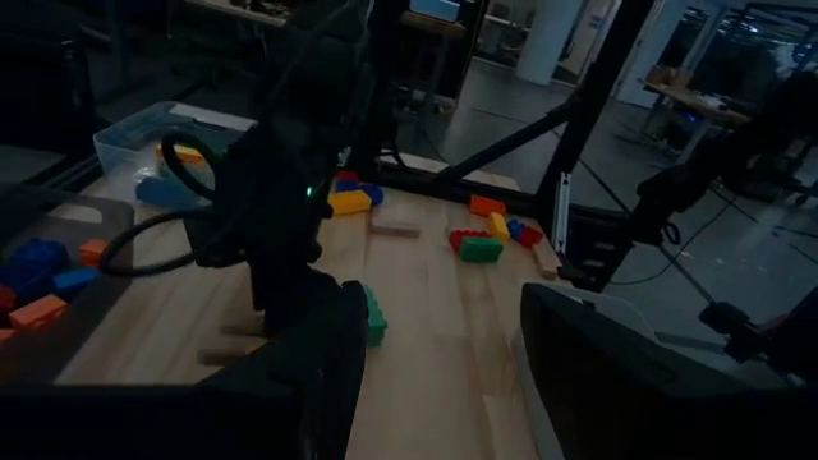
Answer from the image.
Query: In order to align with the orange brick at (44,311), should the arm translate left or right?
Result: left
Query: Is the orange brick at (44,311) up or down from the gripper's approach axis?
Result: down
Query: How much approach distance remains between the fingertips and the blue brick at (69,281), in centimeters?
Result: about 24.0 centimeters
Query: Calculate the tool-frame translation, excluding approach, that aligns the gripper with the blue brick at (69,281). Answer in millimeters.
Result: left 324 millimeters, down 114 millimeters
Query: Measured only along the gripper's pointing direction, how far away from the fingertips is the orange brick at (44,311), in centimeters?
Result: about 20.3 centimeters
